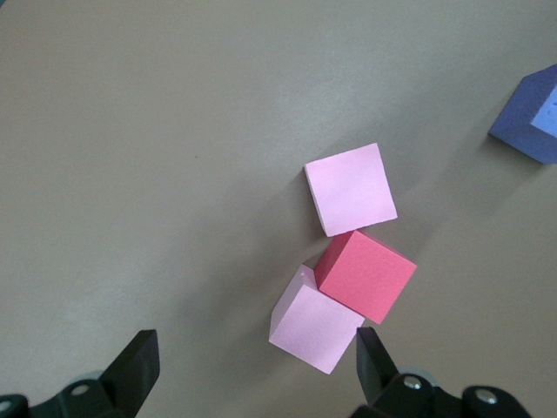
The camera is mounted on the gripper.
To face the purple block at (525, 125) head-on, the arm should shift in its camera frame up.
Measured against the claw, the red block at (364, 274) lies right.
